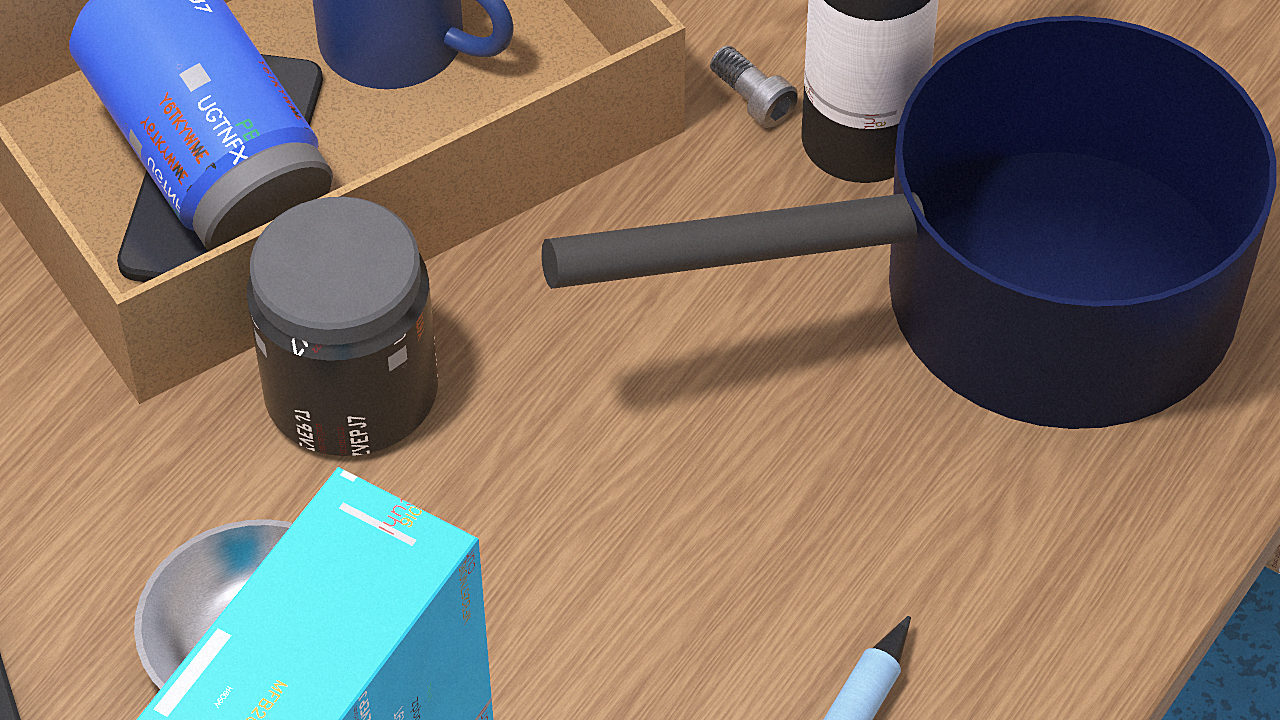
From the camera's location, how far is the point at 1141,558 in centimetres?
141.9

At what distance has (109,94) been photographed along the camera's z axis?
148.9 centimetres

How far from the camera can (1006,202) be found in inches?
60.45

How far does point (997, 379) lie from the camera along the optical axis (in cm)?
144.6

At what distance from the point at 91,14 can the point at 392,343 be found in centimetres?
23.2

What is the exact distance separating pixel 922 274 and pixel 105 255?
0.389 m

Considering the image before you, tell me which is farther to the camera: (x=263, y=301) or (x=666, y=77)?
(x=666, y=77)

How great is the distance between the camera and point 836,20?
1465 mm

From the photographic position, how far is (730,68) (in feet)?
5.150

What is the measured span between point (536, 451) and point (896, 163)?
0.683 feet

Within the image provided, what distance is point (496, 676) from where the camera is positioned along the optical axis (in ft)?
4.542

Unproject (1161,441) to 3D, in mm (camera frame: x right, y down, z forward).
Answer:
(237, 37, 1457)

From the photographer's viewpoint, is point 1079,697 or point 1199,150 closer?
point 1079,697

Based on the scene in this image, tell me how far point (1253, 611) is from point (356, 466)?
91.4cm

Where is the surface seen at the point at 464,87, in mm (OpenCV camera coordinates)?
(-87, -135, 1582)

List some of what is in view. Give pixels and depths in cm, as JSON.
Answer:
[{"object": "pot", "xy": [1040, 207], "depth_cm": 153.4}, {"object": "bolt", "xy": [756, 87], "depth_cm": 156.0}]

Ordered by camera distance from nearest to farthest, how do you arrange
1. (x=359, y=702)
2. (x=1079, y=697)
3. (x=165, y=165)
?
1. (x=359, y=702)
2. (x=1079, y=697)
3. (x=165, y=165)

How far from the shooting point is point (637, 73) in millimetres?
1512
